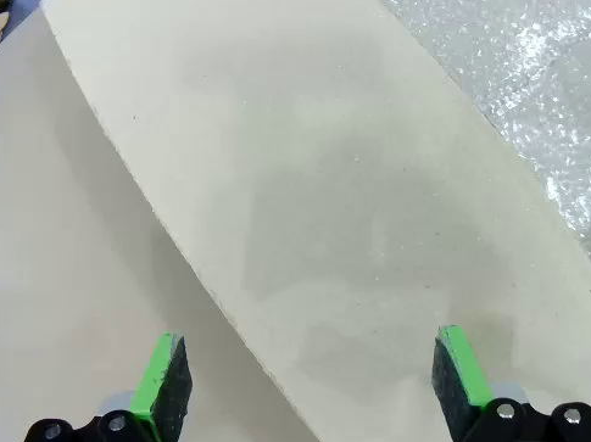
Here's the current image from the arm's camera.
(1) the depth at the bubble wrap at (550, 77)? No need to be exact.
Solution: 9 inches
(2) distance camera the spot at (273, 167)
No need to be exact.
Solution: 6 inches
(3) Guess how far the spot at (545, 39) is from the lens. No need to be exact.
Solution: 9 inches
